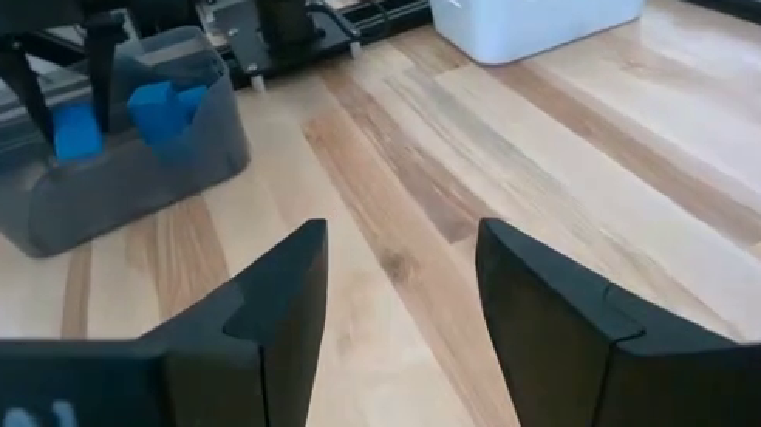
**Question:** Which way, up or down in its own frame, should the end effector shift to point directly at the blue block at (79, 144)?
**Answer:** down

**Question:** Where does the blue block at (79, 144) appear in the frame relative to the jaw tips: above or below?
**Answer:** above

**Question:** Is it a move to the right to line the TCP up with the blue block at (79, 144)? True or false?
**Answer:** false

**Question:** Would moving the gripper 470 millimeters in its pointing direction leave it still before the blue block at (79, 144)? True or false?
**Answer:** false

